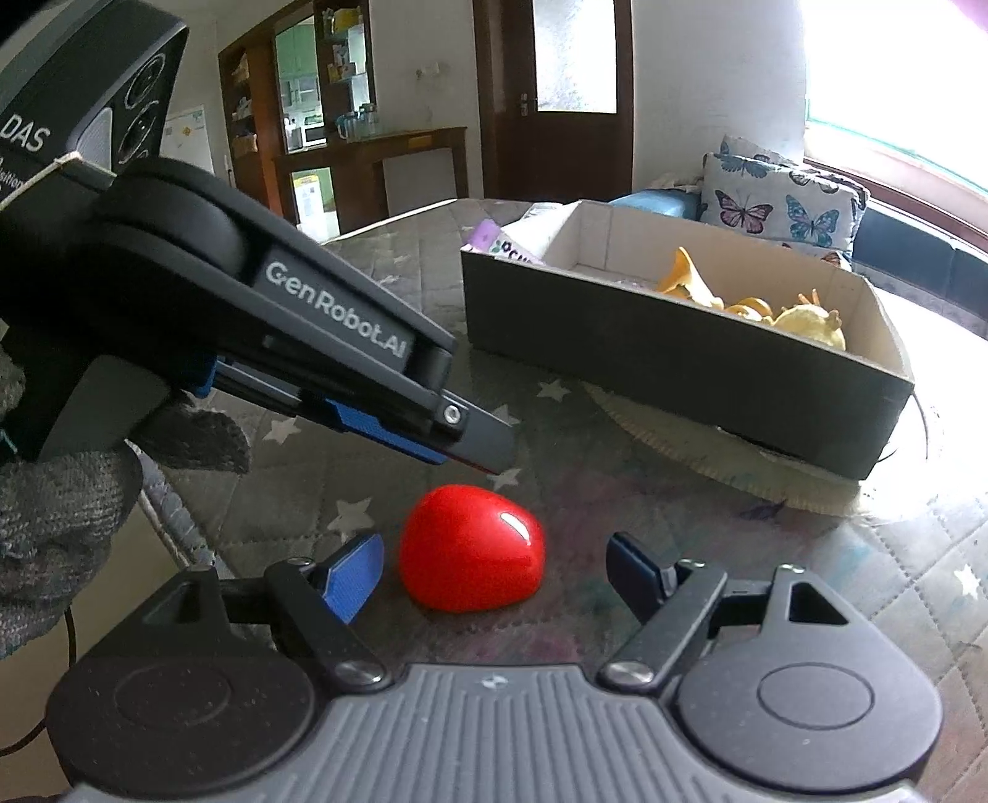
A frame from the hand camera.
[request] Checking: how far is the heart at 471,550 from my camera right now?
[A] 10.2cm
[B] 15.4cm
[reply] B
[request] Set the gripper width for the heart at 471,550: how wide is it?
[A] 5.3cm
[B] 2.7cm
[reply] A
